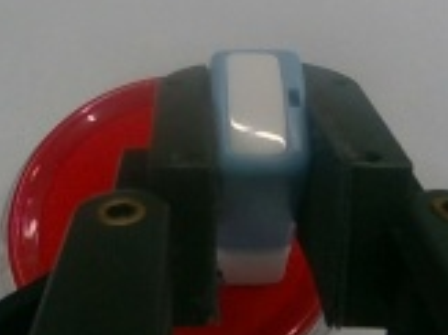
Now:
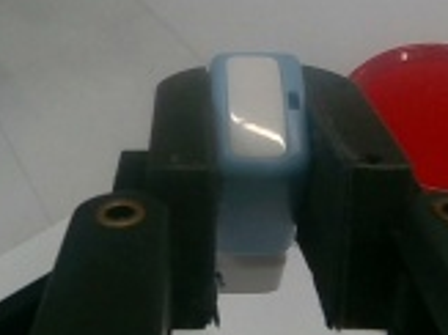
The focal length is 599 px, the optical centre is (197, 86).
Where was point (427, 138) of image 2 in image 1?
hidden
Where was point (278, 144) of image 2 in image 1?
moved
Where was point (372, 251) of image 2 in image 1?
on the gripper
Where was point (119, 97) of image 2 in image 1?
out of view
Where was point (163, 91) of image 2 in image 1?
on the gripper
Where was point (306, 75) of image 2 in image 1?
on the gripper
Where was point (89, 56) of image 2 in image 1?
out of view
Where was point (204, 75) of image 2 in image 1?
on the gripper
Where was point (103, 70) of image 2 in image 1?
out of view
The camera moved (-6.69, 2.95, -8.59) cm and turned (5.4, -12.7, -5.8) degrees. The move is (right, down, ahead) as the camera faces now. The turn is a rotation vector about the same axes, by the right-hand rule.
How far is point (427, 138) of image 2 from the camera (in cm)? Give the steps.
Match in image 1: hidden, so can't triangulate
Estimated depth: about 20.8 cm
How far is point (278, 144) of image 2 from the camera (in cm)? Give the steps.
Match in image 1: it moved, so can't triangulate
Estimated depth: about 8.7 cm
